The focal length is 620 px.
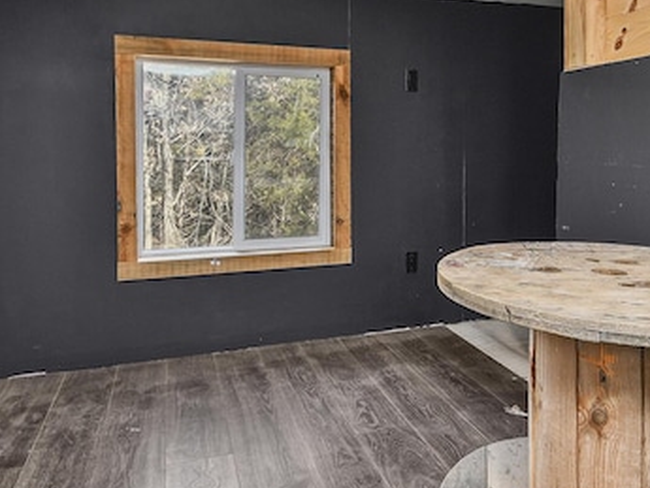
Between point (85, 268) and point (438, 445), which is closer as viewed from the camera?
point (438, 445)

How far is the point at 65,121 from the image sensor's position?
3285mm

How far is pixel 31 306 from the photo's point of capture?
3.33 meters

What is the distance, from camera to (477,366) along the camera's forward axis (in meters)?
3.22

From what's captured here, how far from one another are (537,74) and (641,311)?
124 inches

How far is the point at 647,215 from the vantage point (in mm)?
2248

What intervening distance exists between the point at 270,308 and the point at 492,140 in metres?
1.77

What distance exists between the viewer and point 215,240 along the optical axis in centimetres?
361

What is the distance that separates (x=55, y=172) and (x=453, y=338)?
7.72ft

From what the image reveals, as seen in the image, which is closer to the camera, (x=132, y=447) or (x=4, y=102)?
(x=132, y=447)

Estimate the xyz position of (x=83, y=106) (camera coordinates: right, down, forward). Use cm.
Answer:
(-121, -70, 330)

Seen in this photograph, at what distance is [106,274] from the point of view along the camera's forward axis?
134 inches

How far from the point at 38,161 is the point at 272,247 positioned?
1268 millimetres

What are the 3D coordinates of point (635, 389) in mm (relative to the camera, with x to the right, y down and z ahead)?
(762, 355, 1469)

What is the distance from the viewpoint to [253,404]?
2.85 meters

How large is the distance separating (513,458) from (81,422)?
1.75m

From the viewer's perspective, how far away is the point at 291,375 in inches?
125

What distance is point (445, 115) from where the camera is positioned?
387cm

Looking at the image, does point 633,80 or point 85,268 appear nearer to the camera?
point 633,80

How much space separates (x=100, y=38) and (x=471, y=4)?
219 cm

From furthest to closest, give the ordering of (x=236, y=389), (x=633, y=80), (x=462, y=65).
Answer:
1. (x=462, y=65)
2. (x=236, y=389)
3. (x=633, y=80)

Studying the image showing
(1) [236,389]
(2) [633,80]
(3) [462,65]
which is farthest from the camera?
(3) [462,65]

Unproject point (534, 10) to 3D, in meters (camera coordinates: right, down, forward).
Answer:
(1.38, -1.54, 3.95)
